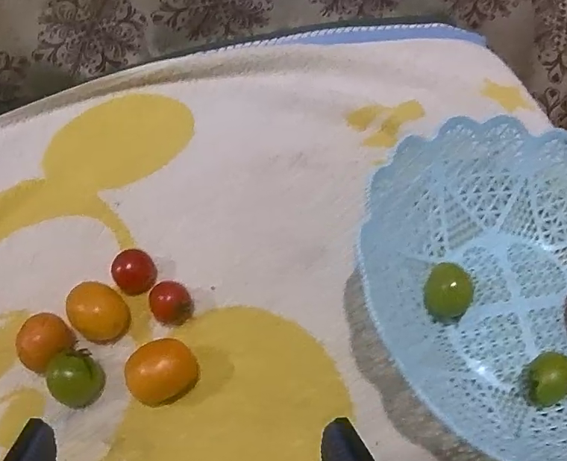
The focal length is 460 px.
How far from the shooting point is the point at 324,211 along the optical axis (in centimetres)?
31.2

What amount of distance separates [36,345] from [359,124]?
10.97 inches

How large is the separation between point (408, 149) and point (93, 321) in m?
0.217

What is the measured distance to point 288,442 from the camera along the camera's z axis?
225mm

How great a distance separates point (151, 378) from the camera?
0.232 m

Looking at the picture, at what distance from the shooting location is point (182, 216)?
0.327m

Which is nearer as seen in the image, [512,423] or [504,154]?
[512,423]

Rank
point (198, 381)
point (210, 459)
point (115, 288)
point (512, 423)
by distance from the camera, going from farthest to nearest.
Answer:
point (115, 288) → point (198, 381) → point (210, 459) → point (512, 423)

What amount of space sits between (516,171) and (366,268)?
0.149 metres

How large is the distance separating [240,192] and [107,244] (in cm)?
10.6

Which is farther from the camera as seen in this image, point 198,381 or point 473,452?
point 198,381

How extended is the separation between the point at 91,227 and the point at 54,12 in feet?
0.953

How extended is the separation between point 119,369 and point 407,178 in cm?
21.1

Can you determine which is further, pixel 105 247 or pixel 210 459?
pixel 105 247

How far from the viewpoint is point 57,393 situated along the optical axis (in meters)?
0.235

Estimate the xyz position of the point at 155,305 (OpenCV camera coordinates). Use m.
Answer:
(-0.077, 0.045, 0.268)

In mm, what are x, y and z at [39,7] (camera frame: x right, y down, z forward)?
(-251, -263, 420)

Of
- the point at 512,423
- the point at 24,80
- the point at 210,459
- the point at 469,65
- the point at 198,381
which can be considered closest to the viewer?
the point at 512,423

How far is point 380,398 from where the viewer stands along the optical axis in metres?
0.232

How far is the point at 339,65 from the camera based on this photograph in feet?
1.302

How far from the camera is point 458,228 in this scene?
28.3 centimetres

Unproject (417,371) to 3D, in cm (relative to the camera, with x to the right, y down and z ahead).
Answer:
(6.4, 6.2, 19.9)

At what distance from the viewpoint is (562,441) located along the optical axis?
0.182 meters
